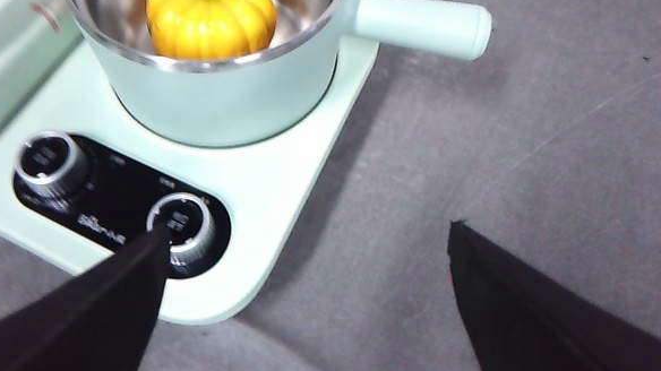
1. Mirror this picture across its horizontal midline: is the yellow-orange pumpkin @ (211,7) now left or right of centre?
left
2. From the camera's point of view, which way should the gripper move to reach the small steamer @ (225,91), left or right?
left
